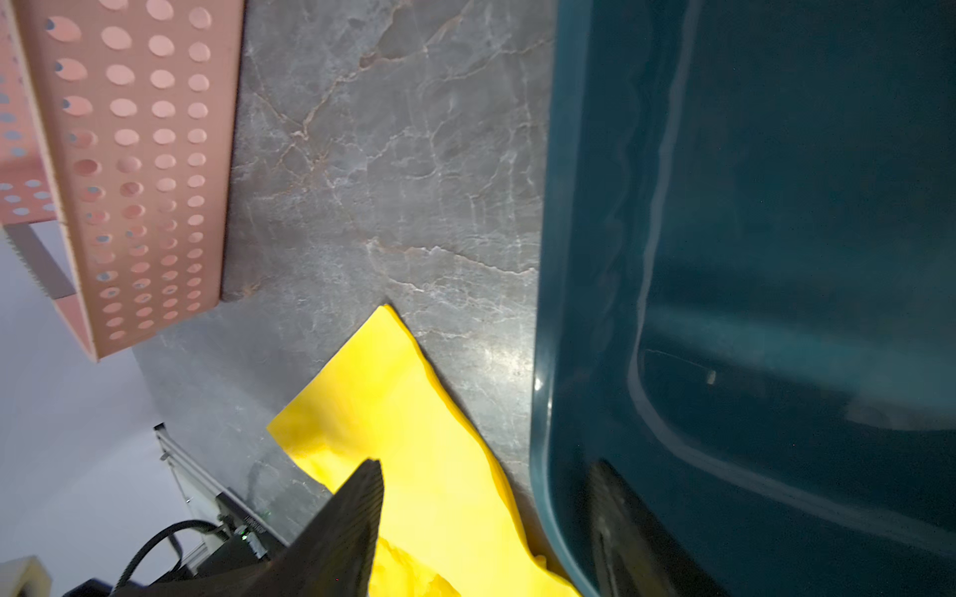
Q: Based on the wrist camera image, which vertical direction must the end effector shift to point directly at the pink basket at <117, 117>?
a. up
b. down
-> a. up
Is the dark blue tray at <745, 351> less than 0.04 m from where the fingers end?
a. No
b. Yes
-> a. No
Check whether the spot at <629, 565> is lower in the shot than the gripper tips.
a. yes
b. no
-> a. yes
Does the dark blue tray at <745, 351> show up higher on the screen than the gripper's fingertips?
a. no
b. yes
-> b. yes
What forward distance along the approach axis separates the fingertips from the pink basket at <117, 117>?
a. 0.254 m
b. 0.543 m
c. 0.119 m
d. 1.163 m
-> c. 0.119 m
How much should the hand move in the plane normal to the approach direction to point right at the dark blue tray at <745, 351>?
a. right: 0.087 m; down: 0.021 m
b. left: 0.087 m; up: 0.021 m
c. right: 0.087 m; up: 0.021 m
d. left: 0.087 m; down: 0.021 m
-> c. right: 0.087 m; up: 0.021 m
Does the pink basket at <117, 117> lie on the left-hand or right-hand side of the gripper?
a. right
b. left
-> b. left
